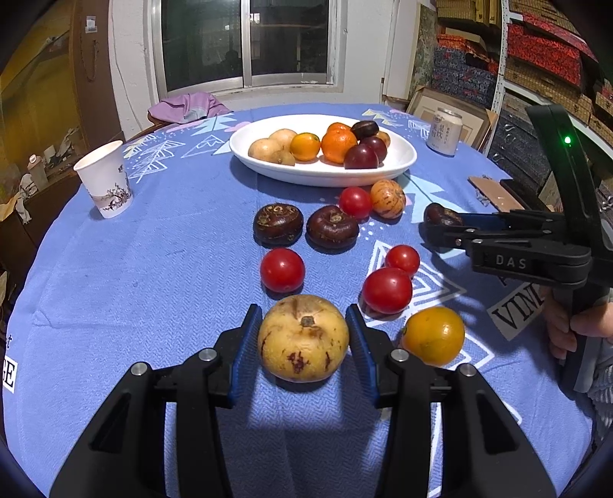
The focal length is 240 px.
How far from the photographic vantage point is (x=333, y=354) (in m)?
0.094

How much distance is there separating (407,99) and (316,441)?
6.012 feet

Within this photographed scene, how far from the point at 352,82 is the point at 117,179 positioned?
4.945 feet

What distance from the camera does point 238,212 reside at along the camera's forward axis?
225 mm

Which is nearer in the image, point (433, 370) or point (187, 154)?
point (433, 370)

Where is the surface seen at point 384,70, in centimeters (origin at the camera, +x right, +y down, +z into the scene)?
(54.2, -121.0, 114.7)

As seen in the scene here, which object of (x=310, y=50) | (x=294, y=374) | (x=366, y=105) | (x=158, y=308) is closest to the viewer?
(x=294, y=374)

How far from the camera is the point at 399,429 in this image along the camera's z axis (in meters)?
0.044

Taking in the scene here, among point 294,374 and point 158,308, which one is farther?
point 158,308

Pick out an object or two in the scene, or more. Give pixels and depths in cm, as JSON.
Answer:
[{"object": "orange spotted fruit", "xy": [388, 198], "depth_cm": 20.0}, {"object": "paper cup", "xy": [105, 180], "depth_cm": 19.5}, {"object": "yellow spotted fruit", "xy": [304, 338], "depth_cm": 9.3}]

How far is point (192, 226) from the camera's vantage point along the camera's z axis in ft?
0.690

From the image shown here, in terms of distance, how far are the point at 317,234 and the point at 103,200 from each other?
0.864 feet

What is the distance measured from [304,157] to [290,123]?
0.148 metres

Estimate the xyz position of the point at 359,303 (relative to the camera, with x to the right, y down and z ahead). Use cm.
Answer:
(3.9, 3.5, 15.7)

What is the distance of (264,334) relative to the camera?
0.333 feet

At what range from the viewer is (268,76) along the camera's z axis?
3.770 ft

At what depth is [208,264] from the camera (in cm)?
17.8

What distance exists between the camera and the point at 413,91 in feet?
4.028
